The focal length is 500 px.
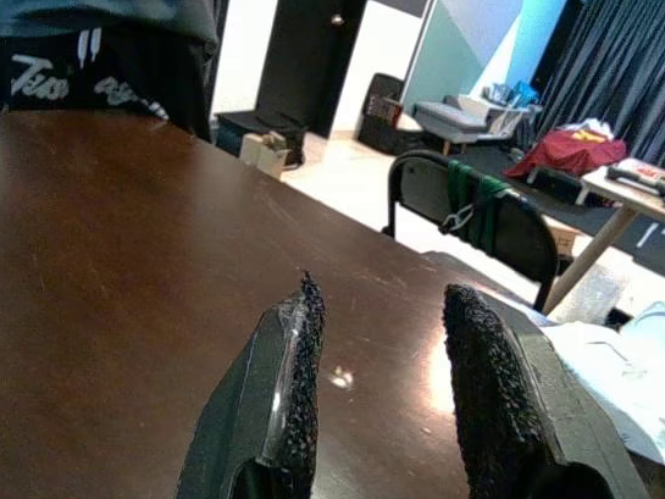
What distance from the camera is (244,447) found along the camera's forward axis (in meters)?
0.069

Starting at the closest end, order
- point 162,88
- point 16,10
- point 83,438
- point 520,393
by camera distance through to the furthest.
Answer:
point 520,393
point 83,438
point 16,10
point 162,88

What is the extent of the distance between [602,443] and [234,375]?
5.7 centimetres

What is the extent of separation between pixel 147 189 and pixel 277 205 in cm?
14.9

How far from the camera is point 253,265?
46.1 cm

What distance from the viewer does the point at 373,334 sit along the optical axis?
0.415 m

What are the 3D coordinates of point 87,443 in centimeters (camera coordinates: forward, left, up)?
(25.7, 12.7, -10.1)

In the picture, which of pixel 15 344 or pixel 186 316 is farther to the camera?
pixel 186 316

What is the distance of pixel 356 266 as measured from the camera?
513 millimetres

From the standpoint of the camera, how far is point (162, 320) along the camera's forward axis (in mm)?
360

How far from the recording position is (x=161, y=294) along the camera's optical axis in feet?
1.264

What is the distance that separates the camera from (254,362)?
8.5 cm

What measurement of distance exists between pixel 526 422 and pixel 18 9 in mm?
796

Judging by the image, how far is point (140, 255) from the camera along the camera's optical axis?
0.425 m

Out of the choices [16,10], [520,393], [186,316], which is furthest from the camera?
[16,10]

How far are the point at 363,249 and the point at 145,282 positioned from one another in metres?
0.243

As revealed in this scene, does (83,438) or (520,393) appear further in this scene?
(83,438)

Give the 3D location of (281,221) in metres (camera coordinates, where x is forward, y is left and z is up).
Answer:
(0.561, 0.058, 0.031)

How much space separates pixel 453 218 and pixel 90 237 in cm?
70.7

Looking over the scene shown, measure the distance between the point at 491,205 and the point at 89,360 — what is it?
0.761 meters

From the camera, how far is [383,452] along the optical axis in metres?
0.304

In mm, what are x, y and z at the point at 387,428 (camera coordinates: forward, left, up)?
(322, -36, -117)

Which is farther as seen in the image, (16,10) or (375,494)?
(16,10)
